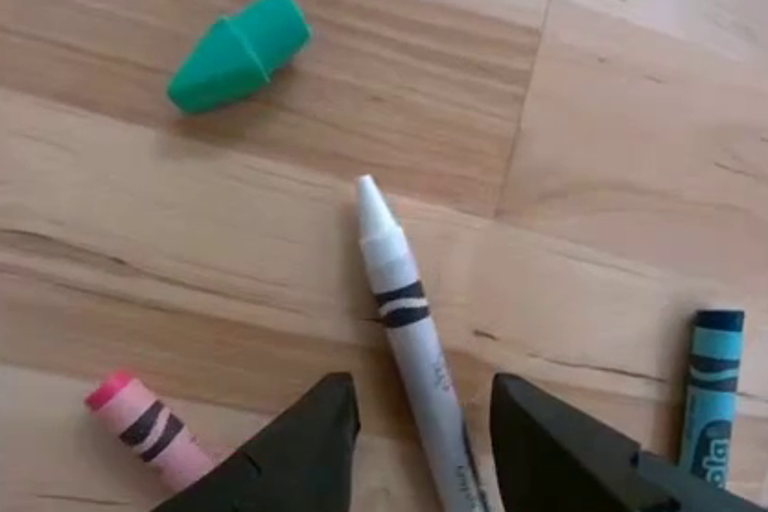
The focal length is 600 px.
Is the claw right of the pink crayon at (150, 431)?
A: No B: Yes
B
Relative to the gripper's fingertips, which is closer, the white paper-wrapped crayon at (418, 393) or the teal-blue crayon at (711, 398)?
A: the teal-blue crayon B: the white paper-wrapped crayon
B
